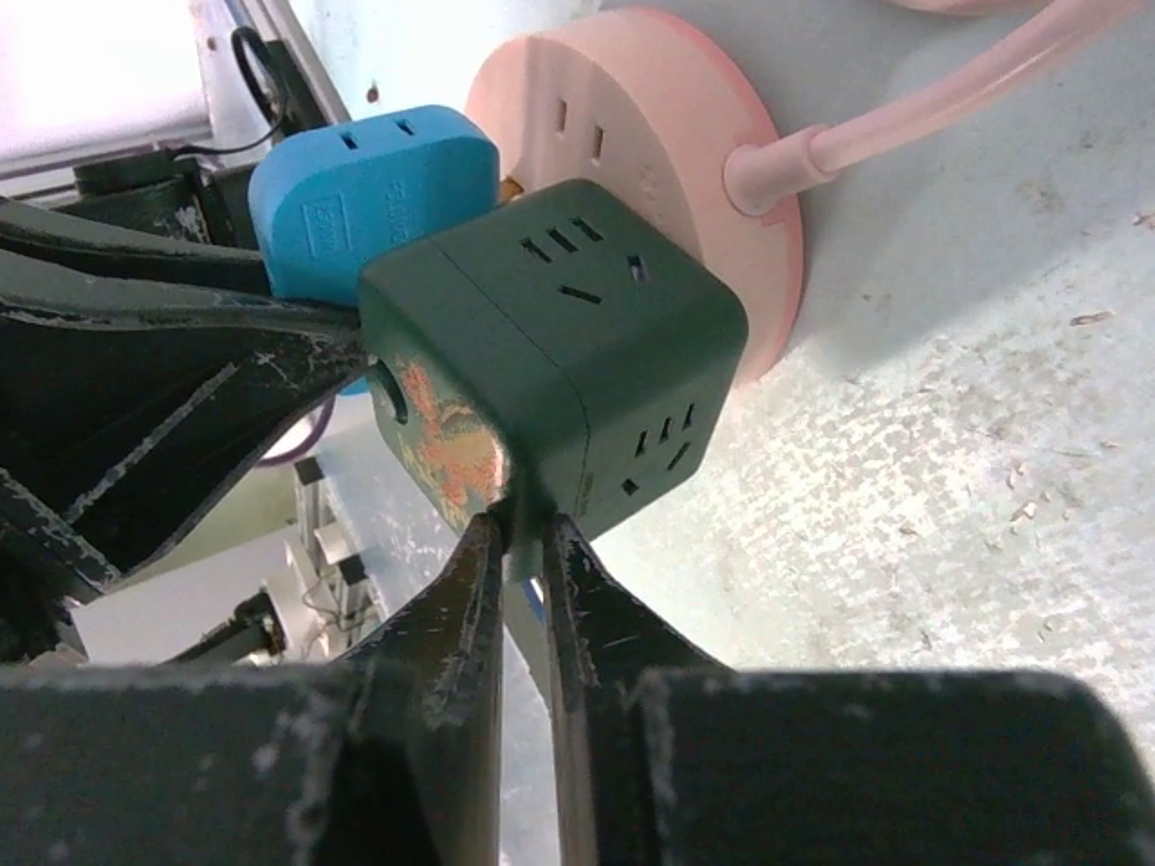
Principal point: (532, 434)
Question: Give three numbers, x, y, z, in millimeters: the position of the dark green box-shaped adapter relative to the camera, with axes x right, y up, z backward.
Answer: (4, 18, -140)

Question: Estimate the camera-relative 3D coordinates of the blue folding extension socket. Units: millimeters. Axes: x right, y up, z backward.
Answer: (-33, 53, -161)

